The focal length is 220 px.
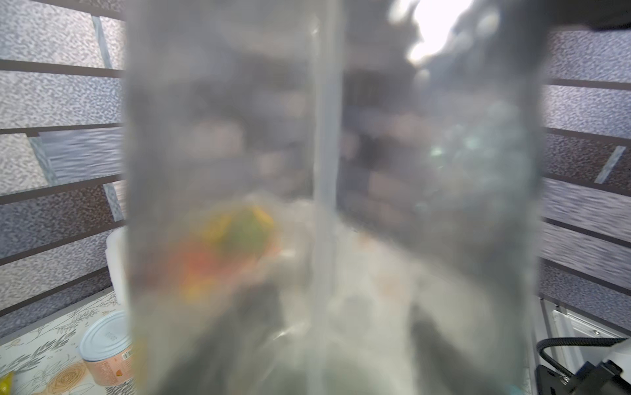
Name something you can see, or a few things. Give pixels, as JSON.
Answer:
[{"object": "thin dip tube", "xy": [324, 153]}]

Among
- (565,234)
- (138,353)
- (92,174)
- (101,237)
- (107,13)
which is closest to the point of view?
(138,353)

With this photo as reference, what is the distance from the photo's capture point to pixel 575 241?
1.601 ft

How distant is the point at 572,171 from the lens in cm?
46.1

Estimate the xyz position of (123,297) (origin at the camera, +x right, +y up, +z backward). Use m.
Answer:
(-0.294, -0.142, -0.332)

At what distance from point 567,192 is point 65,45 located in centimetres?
96.5

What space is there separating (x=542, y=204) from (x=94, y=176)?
0.944 metres

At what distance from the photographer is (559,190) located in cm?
48.1

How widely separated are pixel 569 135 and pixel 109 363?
87.5 centimetres

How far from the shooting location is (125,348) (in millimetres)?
310

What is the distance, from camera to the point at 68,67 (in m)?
0.355

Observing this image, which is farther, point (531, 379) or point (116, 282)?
point (531, 379)

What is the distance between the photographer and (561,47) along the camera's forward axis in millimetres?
422

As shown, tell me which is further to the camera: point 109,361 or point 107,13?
point 107,13

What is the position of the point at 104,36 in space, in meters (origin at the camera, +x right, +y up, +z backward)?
(-0.367, 0.255, -0.377)

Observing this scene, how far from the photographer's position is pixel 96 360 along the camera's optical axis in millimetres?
295

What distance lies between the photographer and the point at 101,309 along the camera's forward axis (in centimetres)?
41.8

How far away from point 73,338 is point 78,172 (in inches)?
10.46
